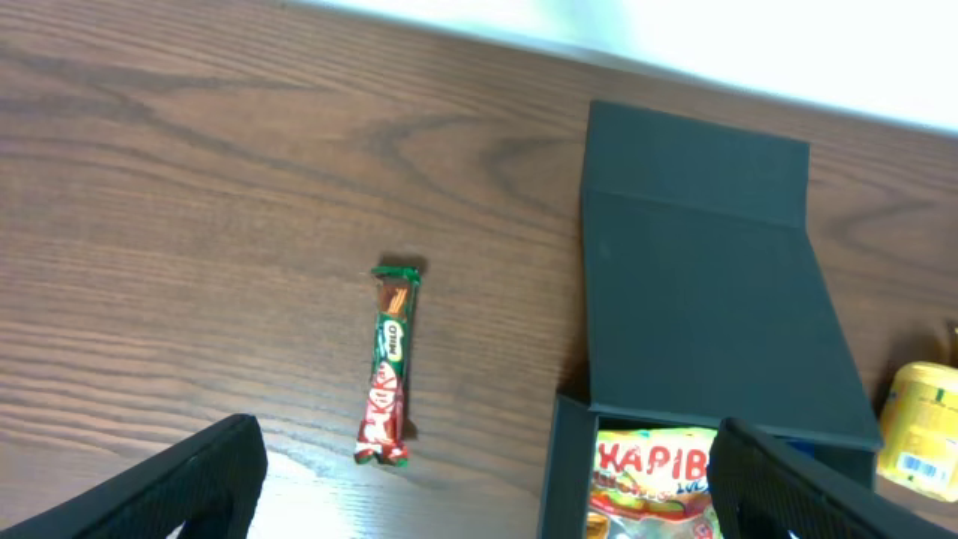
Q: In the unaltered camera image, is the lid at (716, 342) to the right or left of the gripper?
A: Right
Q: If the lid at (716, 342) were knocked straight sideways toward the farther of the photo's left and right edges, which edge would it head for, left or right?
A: Left
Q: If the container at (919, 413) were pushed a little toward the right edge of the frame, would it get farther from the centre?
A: Yes
